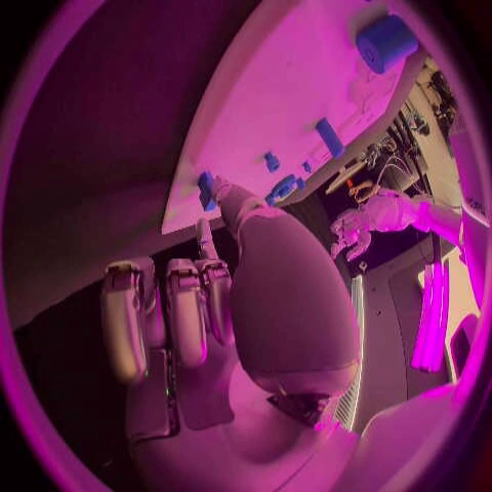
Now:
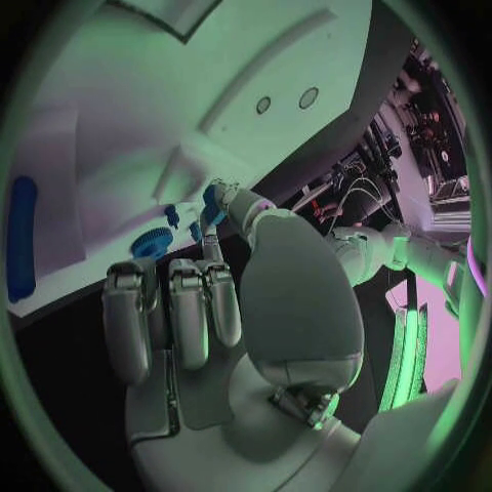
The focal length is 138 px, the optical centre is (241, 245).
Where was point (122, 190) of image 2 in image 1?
[311, 145]
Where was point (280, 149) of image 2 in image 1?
[350, 138]
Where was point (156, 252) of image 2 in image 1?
[289, 190]
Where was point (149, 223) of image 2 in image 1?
[293, 170]
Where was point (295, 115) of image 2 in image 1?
[362, 124]
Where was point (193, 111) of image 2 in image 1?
[342, 124]
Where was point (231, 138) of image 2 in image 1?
[342, 134]
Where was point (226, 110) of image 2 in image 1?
[348, 125]
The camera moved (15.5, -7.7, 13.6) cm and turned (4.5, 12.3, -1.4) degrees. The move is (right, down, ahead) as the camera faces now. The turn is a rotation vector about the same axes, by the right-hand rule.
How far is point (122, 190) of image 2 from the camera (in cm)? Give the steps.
In image 1: (311, 145)
Lens distortion: too large to triangulate
Estimated depth ≈ 7.3 cm
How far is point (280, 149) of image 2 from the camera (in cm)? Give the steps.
In image 1: (350, 138)
Lens distortion: too large to triangulate
Estimated depth ≈ 15.5 cm
